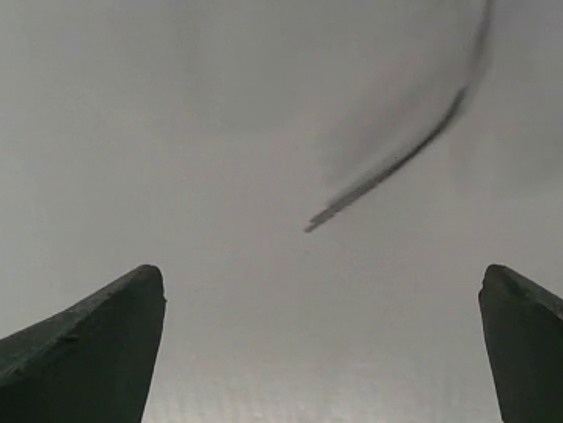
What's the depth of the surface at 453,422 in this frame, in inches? Close to 7.4 inches.
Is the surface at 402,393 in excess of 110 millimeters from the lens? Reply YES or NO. YES
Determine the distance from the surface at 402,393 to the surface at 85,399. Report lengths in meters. It's about 0.116 meters.
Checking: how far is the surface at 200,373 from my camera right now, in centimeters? Approximately 20.4 centimeters.
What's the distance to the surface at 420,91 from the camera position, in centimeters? It's roughly 15.9 centimeters from the lens.
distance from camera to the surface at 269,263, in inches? The camera is 7.3 inches from the surface at 269,263.
